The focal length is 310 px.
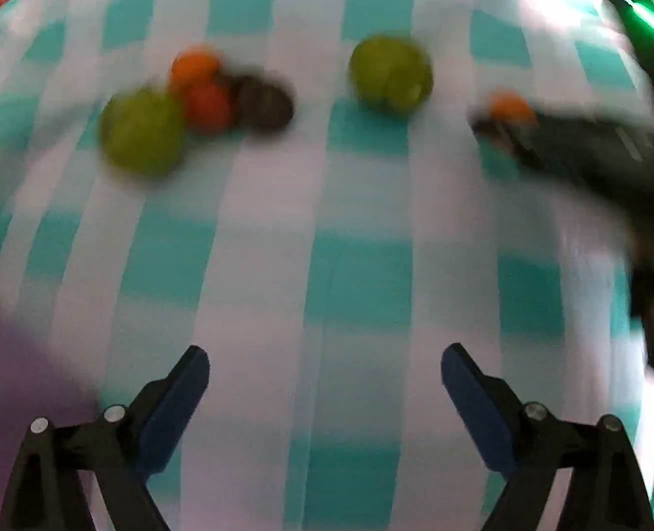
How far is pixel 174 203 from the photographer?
16.6 centimetres

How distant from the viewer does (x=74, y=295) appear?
144 millimetres

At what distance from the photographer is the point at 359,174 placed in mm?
177

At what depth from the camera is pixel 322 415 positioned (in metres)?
0.134

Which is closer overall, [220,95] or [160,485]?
[160,485]

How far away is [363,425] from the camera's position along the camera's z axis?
13.3cm

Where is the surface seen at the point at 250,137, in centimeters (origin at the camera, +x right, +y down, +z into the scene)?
(-4.9, -8.3, 18.3)

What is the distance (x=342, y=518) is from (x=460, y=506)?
0.065m

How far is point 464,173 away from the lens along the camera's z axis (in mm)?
181

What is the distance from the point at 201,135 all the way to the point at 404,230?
0.146 m

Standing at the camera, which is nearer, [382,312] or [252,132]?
[382,312]

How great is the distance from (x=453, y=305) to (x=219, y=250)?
0.421 feet

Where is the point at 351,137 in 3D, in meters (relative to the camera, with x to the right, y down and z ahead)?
(0.015, -0.082, 0.186)

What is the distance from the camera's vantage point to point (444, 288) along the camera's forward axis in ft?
0.514

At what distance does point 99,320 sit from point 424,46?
0.302 metres

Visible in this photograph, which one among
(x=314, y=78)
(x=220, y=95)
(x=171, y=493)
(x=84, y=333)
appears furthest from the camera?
(x=314, y=78)

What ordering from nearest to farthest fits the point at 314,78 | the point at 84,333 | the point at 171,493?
the point at 171,493 → the point at 84,333 → the point at 314,78

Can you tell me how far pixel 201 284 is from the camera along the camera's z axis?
0.152 meters

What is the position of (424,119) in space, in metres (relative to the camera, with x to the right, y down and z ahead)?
(0.069, -0.104, 0.194)

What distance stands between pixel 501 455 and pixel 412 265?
0.369 feet

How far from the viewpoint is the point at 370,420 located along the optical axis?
0.440ft

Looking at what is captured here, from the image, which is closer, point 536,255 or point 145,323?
point 145,323

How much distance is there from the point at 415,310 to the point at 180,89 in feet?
0.659
